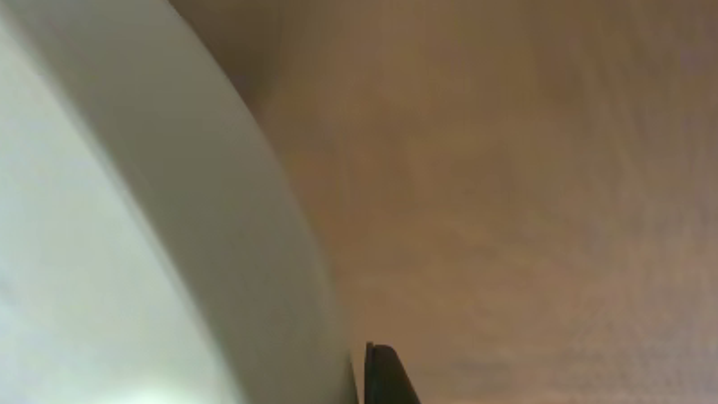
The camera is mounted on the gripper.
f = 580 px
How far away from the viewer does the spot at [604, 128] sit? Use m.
0.254m from the camera.
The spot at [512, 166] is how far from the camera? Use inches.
Estimated at 10.4in.
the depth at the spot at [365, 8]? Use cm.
It's 28.9cm away.
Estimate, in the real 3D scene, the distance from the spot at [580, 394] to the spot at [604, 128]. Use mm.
Around 113mm, point to point.
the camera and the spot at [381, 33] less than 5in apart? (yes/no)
no
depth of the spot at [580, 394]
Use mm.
It's roughly 254mm from the lens.
